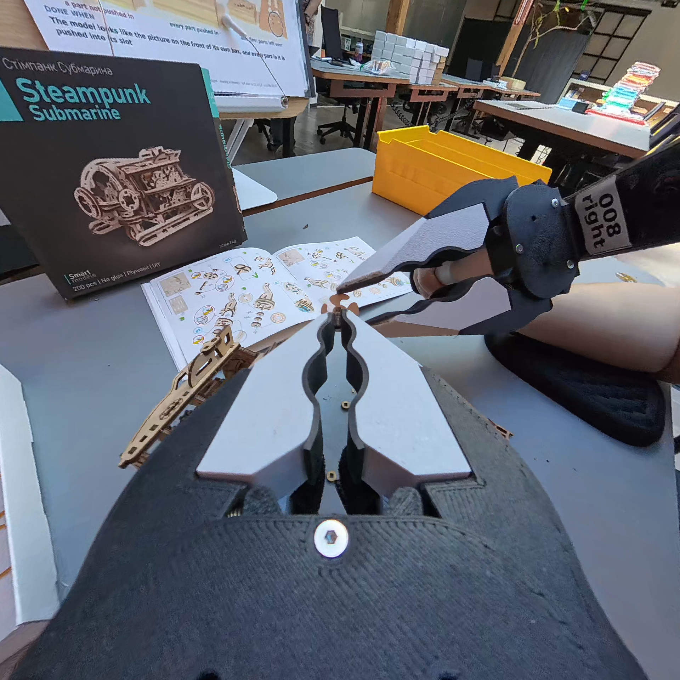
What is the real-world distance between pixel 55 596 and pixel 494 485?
0.22 meters

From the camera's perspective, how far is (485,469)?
0.213 ft

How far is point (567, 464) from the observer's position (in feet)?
0.82

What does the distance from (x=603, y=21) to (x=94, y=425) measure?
8761mm

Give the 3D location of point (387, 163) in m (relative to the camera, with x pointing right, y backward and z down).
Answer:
(0.089, -0.533, -0.330)

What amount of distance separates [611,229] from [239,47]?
0.43 m

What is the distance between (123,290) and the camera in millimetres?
296

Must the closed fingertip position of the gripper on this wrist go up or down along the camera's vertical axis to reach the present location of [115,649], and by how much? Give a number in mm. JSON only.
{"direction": "down", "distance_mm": 57}

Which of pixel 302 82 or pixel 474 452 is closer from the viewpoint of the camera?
pixel 474 452

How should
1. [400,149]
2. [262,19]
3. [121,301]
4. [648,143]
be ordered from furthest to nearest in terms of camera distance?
[648,143] > [400,149] > [262,19] > [121,301]

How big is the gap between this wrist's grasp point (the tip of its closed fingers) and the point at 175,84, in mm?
285

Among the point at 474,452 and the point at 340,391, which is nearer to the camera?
the point at 474,452

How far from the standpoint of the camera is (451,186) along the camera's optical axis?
1.600ft

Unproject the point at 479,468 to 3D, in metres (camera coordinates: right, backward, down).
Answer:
(0.032, -0.065, 0.029)

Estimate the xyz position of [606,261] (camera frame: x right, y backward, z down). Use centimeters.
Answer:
(51.7, -55.5, -15.3)

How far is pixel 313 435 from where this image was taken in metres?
0.07

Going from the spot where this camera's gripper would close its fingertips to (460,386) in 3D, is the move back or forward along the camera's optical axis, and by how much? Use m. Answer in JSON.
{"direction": "forward", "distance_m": 0.135}

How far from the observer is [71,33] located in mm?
241

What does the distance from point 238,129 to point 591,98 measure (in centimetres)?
749.1

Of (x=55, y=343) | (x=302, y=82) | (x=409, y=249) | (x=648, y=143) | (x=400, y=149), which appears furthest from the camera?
(x=648, y=143)

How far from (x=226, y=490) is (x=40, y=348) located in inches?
11.30

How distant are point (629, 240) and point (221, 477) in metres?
0.22

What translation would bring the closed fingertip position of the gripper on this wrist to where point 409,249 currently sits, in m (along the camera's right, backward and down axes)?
(0.039, -0.005, -0.036)

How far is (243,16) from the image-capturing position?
1.089 ft

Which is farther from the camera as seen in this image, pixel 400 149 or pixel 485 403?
pixel 400 149

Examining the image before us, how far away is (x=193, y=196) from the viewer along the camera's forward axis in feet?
1.00

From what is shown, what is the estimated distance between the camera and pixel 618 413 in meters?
0.27
